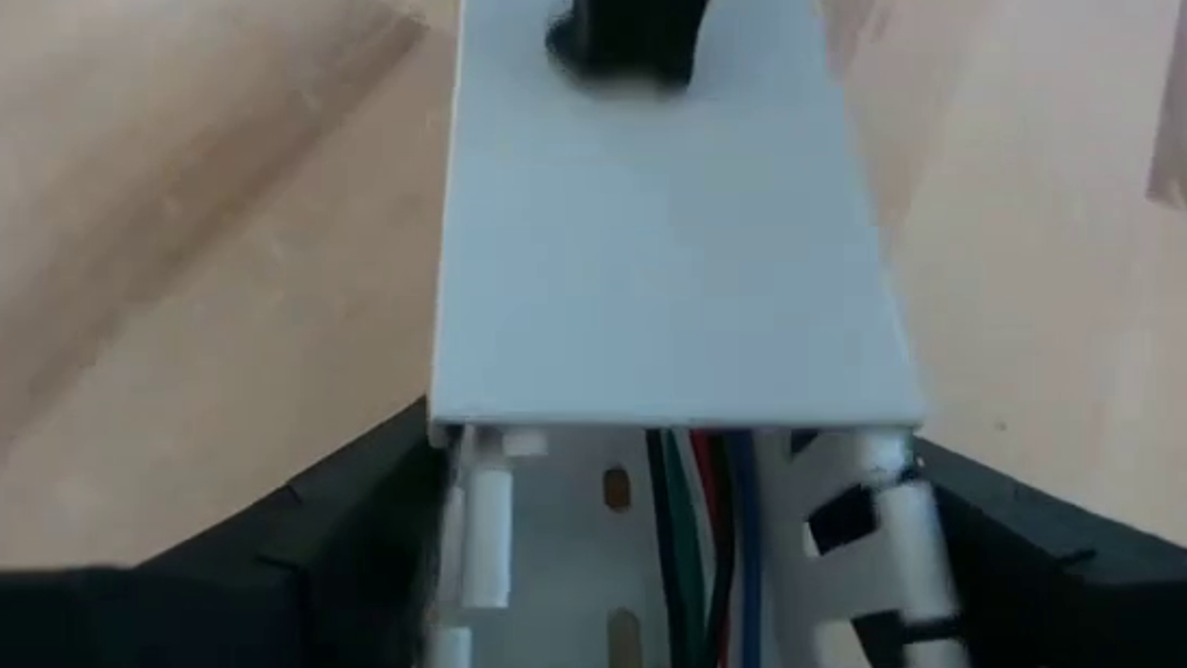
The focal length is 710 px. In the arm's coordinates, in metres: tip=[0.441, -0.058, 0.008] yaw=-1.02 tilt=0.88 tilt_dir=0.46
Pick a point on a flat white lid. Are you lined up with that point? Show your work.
Flat white lid: pixel (664, 240)
Spot straight below the gripper: (636, 430)
Gap right in the image: about -0.005 m (measured parallel to the ground, though from here the point appears right of the landing spot)
Gap up in the image: about 0.008 m
Image right, in the arm's axes = (cos(yaw), sin(yaw)) = (cos(-1.02), sin(-1.02)) = (0.523, -0.852)
Image up, in the arm's axes = (-sin(yaw), cos(yaw)) = (0.852, 0.523)
Move = gap right * image right + gap up * image up = -0.005 * (0.523, -0.852) + 0.008 * (0.852, 0.523) = (0.004, 0.008) m
Goal = tip + move = (0.441, -0.058) + (0.004, 0.008) = (0.445, -0.050) m
Length of the move = sqrt(0.004^2 + 0.008^2) = 0.009 m
Lined up (within 0.02 m)? 0.009 < 0.02, so yes
